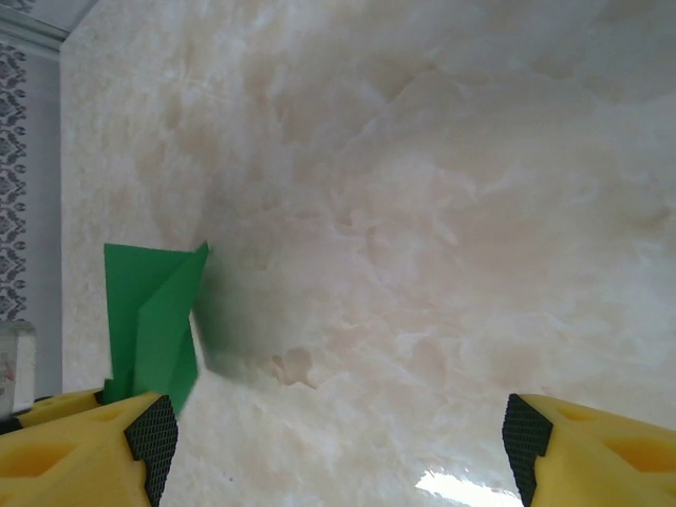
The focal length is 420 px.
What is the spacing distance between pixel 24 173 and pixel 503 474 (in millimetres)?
755

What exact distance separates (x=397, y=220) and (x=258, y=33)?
198 mm

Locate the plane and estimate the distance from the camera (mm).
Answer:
(148, 317), 259 mm

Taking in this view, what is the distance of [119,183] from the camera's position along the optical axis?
0.49 metres

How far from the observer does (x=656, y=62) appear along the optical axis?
15.8 cm

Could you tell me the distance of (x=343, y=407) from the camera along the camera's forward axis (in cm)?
26.0

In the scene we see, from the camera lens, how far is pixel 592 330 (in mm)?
171

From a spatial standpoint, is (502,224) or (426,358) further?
(426,358)

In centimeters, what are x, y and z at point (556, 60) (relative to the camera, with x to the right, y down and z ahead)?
(9.6, -8.7, 18.1)

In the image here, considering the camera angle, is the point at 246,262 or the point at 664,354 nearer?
the point at 664,354

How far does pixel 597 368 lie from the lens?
170mm

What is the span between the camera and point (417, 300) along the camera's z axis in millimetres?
225

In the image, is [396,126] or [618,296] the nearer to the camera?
[618,296]

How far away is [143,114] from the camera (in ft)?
1.47

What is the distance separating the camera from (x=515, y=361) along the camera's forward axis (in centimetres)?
19.1

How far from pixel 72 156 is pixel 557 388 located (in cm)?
67.5

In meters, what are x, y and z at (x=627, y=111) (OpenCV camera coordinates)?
(0.115, -0.058, 0.164)

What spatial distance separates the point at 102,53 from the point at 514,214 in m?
0.56
